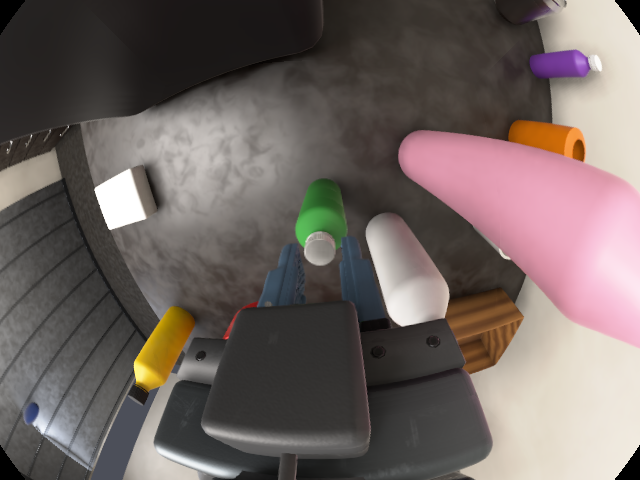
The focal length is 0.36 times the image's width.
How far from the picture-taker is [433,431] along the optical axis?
0.036 m

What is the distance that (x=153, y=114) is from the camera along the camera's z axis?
25.6cm

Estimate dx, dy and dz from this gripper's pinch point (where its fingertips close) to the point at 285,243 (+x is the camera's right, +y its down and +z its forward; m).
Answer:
(-0.056, -0.006, 0.198)

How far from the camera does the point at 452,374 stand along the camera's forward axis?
0.048 metres

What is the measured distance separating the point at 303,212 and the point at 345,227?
0.131ft

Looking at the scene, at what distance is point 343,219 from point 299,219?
3.9 centimetres

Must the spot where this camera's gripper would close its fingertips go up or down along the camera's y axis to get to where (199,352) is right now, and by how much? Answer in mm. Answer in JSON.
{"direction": "down", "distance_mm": 29}

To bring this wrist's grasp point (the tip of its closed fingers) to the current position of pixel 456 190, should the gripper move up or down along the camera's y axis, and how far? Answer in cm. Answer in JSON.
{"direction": "up", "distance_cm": 4.9}

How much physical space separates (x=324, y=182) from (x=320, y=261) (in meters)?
0.135

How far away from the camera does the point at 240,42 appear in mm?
143

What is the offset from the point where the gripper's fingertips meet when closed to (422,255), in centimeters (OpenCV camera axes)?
(10.3, 0.4, 5.9)

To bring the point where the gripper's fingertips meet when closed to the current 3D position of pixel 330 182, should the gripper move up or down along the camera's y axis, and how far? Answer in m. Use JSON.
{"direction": "up", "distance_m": 0.086}

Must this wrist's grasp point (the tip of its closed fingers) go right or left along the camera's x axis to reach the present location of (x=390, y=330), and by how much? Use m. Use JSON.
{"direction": "right", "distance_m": 0.021}

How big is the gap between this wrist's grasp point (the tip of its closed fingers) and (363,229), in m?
0.195

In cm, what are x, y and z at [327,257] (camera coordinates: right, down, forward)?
(0.6, 1.4, 17.7)

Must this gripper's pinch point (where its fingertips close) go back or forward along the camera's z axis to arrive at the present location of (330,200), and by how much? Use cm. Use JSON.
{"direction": "forward", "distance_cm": 6.1}

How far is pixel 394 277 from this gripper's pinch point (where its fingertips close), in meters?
0.086

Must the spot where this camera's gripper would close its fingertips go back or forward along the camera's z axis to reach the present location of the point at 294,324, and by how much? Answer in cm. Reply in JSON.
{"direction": "back", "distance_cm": 10.8}

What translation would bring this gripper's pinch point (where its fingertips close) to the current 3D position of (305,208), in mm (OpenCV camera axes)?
(-15, -41, 51)

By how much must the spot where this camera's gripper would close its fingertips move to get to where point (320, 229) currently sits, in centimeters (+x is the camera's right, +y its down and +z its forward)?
(-0.1, -2.1, 3.2)
